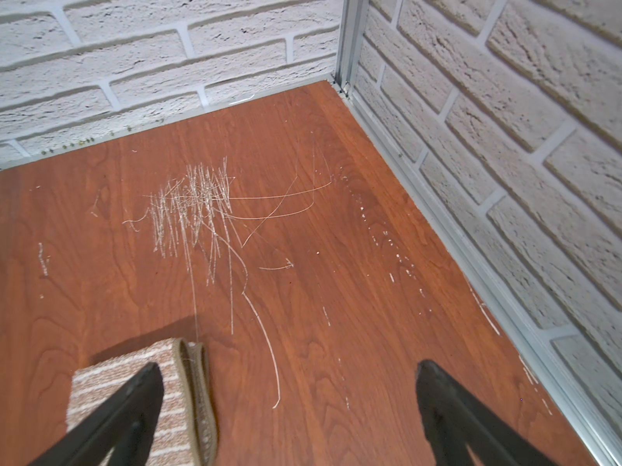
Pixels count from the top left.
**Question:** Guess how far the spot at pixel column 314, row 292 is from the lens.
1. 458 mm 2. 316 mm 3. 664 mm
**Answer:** 2. 316 mm

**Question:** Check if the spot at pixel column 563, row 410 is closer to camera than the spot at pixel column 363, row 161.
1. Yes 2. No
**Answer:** 1. Yes

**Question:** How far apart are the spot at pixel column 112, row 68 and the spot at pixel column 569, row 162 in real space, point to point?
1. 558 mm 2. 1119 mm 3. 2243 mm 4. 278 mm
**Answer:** 1. 558 mm

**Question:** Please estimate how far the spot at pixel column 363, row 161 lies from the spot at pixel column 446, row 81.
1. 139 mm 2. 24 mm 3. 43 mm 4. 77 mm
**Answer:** 1. 139 mm

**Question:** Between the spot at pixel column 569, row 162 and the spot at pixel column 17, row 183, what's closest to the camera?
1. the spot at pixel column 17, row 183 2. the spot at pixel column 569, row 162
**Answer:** 2. the spot at pixel column 569, row 162

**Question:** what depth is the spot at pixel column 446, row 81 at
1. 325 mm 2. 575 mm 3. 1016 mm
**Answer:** 1. 325 mm

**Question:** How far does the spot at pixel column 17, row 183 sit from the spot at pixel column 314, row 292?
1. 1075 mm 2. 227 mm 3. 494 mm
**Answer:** 3. 494 mm

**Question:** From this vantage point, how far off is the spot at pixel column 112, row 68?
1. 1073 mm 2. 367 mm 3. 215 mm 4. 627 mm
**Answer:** 2. 367 mm

